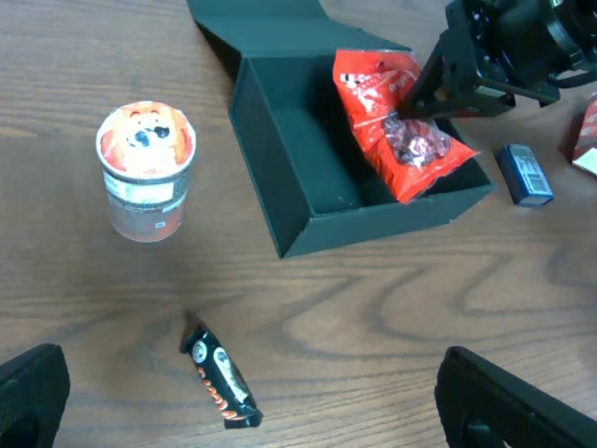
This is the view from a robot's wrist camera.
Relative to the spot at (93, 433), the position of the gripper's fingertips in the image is higher.
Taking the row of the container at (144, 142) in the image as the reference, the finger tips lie below it.
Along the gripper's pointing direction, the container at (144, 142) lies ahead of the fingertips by 9 inches.
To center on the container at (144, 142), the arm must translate left.
